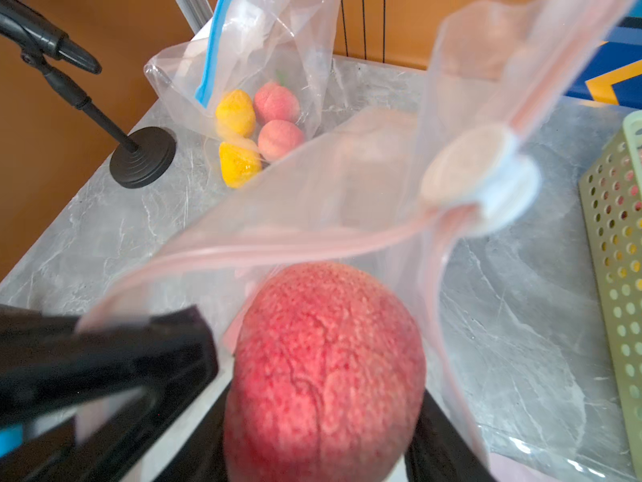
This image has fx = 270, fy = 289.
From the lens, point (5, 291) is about 42.5cm away.
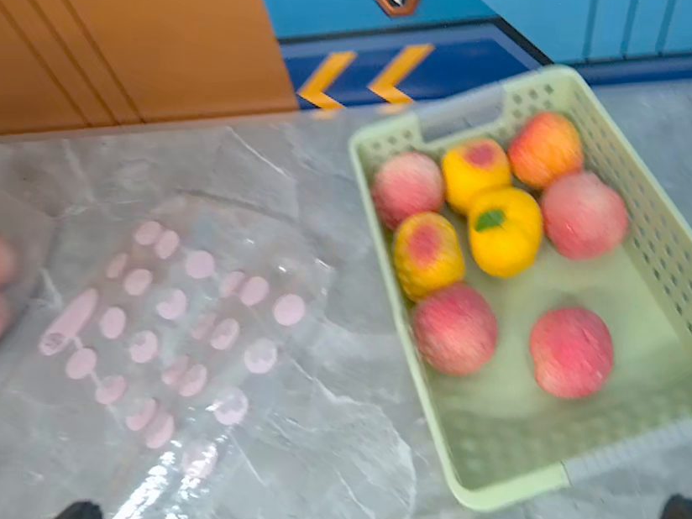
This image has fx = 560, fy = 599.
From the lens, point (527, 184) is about 48.7cm away.
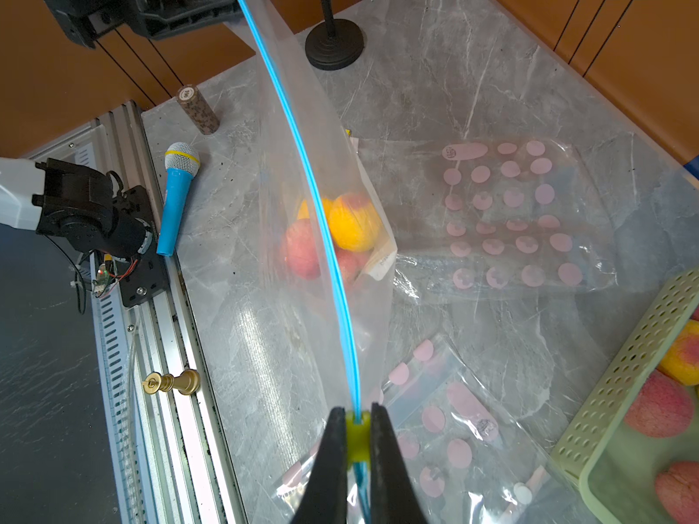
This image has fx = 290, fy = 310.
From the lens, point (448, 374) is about 36.2cm away.
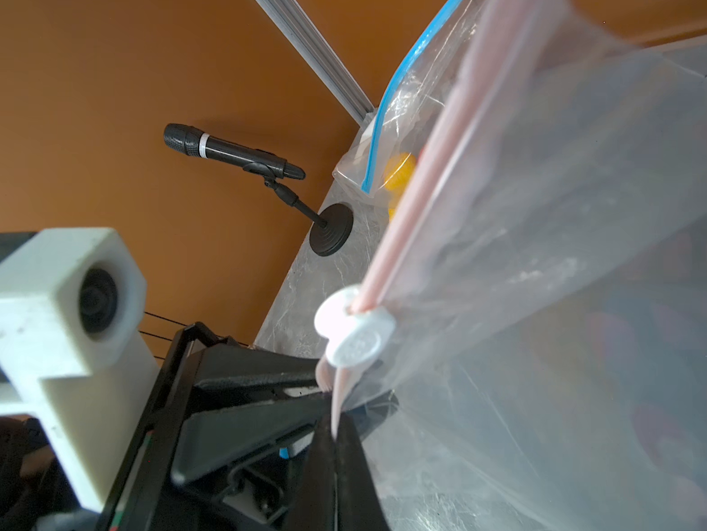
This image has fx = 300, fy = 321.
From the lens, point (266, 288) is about 70.9cm away.
